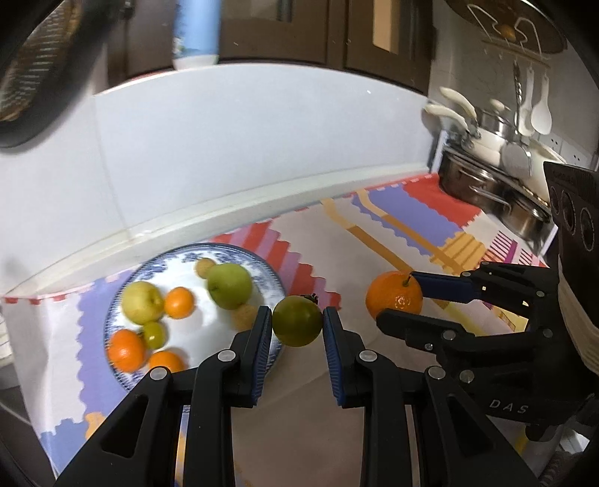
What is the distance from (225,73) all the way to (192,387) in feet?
0.97

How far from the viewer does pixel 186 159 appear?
24.3 cm

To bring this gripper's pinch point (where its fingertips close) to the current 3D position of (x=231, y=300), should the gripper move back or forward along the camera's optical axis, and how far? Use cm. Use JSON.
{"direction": "forward", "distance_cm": 8.0}

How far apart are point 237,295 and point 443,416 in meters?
0.20

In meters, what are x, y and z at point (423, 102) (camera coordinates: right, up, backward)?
(0.300, 0.361, -0.394)

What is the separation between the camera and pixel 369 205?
1.366 feet

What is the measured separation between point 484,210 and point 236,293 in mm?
615

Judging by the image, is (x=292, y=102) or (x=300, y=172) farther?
(x=300, y=172)

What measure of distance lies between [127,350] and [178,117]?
249 mm

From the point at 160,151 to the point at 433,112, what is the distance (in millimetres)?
552

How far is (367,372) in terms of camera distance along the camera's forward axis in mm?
71

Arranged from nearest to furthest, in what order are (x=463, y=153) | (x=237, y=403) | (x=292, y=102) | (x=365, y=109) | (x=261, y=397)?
1. (x=237, y=403)
2. (x=261, y=397)
3. (x=292, y=102)
4. (x=365, y=109)
5. (x=463, y=153)

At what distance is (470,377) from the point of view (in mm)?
66

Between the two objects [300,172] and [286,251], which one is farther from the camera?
[300,172]

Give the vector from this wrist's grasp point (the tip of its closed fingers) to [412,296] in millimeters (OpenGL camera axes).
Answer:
(74, 8, -1)

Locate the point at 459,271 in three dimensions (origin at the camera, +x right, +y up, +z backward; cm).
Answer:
(25.2, -2.5, -29.0)

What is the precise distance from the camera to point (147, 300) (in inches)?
7.53

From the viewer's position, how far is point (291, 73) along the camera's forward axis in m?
0.24

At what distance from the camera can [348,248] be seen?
0.32 m

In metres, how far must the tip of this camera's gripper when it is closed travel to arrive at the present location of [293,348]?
0.09

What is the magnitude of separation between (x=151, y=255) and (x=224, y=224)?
115 mm

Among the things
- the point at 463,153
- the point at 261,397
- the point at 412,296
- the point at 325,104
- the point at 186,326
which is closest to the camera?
the point at 412,296

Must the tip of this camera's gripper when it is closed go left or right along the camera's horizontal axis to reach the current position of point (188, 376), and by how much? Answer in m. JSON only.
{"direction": "left", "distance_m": 0.039}

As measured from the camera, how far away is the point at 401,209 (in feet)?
1.36

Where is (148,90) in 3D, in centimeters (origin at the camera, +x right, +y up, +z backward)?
(-16.2, 17.9, -16.3)

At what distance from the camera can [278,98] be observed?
25.5cm

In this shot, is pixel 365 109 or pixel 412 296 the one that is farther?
pixel 365 109
